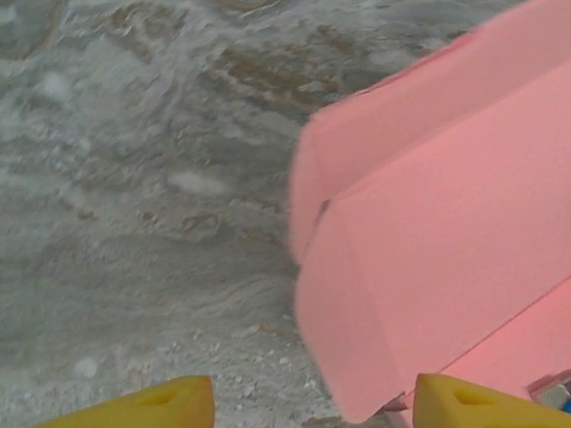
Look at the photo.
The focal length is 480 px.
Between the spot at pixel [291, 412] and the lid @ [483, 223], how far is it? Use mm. 133 mm
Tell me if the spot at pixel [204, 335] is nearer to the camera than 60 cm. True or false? True
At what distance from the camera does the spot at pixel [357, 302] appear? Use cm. 18.1 cm
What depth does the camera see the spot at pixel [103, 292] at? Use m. 0.258 m
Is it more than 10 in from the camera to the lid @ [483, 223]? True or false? False
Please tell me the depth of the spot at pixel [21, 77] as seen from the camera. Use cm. 30.2 cm
